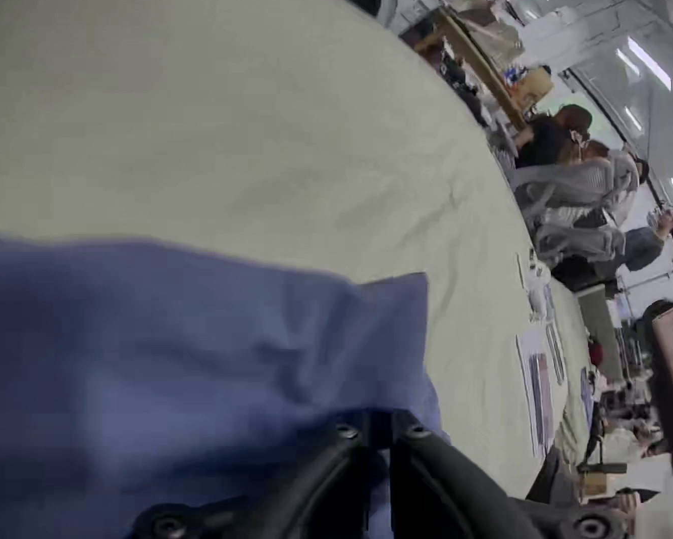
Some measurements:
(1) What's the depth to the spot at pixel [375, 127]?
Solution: I'd estimate 30.7 centimeters.
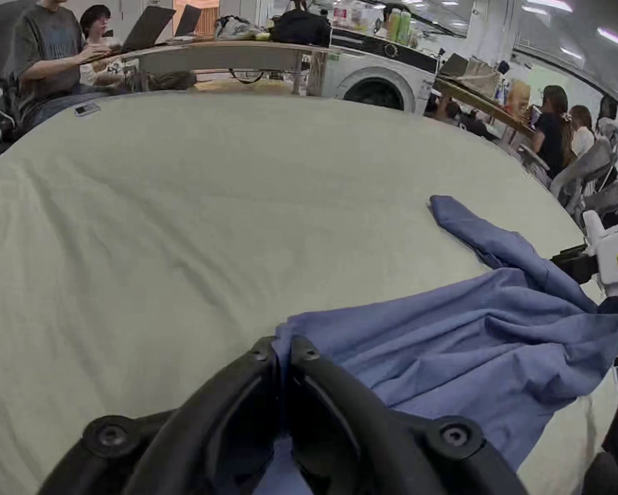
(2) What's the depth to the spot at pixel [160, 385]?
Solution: I'd estimate 11.9 centimeters.
